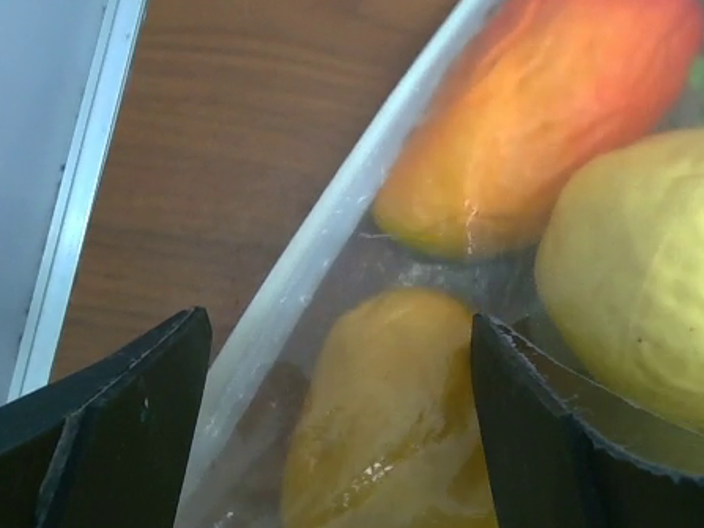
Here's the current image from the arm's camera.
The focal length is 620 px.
> Who's farther from the camera here, the spot at 260,114 or the spot at 484,234? Tell me briefly.
The spot at 260,114 sits farther back.
> Who's farther from the camera here, the spot at 529,66 or the spot at 533,459? Tell me briefly.
The spot at 529,66 sits farther back.
> Who's farther from the camera here, the spot at 35,60 or the spot at 662,309? Tell me briefly.
The spot at 35,60 sits farther back.
> How far is the spot at 5,286 from where the picture was taken? Tell me briefly.
8.4 inches, roughly.
> Any idea how far the spot at 533,459 is from the spot at 260,114? Tell me briefly.
About 5.9 inches apart.
